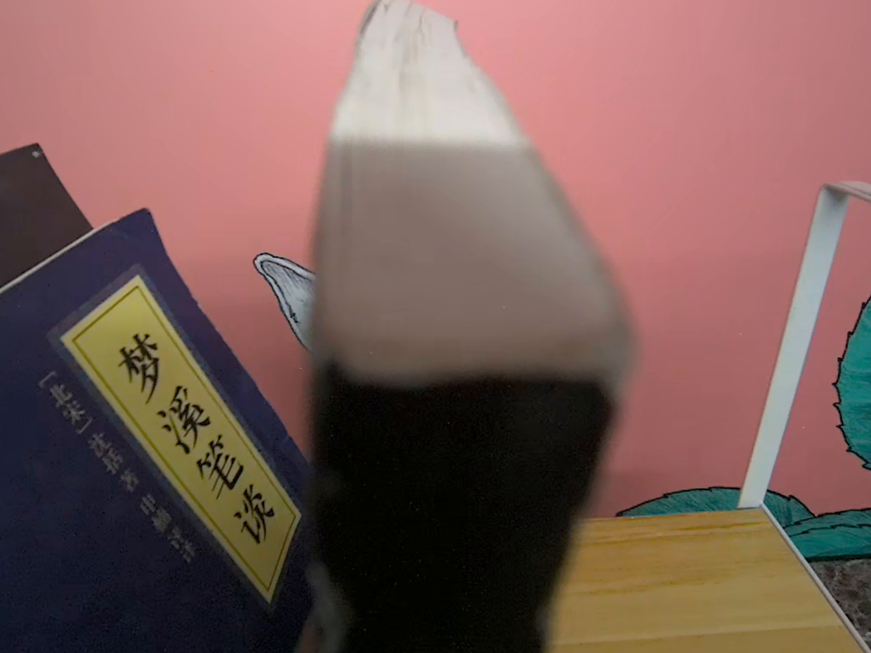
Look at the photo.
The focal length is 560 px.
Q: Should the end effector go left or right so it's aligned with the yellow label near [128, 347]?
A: Easy: left.
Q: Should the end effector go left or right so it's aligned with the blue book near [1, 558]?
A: Easy: left.
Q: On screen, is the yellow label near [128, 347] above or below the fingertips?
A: In the 2D image, the yellow label near [128, 347] is above the fingertips.
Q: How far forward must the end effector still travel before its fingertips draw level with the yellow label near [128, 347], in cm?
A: I'd say 5.9 cm.
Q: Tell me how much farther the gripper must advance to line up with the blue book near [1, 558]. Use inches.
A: 0.3 in along the approach axis.
